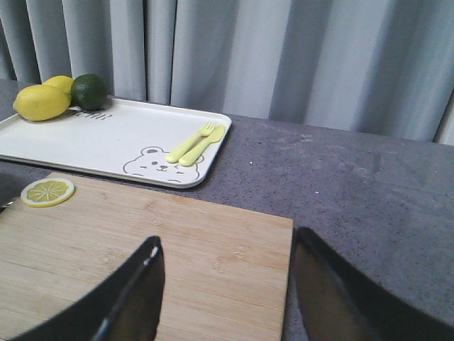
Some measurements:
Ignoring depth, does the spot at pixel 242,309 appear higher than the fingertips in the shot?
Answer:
No.
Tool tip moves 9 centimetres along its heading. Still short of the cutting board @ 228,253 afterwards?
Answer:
Yes
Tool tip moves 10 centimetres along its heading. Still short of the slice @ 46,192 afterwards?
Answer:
Yes
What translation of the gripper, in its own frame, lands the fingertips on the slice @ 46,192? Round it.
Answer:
Move 22 centimetres to the left, 11 centimetres down and 29 centimetres forward.
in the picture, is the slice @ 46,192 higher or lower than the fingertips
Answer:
In the picture, the slice @ 46,192 appears higher than the fingertips.
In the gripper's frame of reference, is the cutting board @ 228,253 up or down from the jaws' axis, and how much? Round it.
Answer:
Move the gripper 15 centimetres down.
